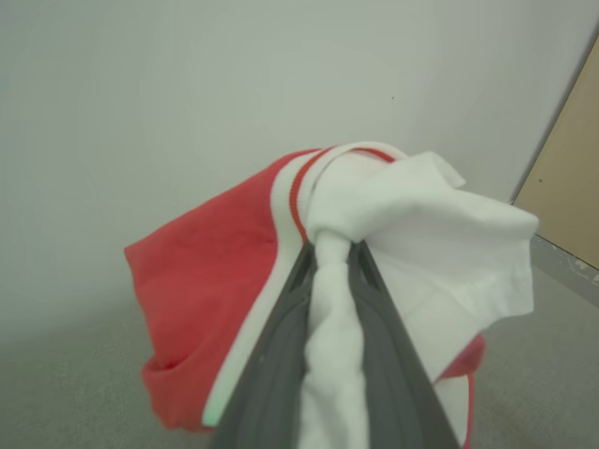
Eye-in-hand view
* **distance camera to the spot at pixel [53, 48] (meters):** 0.34
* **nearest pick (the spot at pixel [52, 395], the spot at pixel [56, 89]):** spot at pixel [52, 395]
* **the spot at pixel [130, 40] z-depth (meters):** 0.37
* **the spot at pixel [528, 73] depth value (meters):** 0.87
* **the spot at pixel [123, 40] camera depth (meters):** 0.37
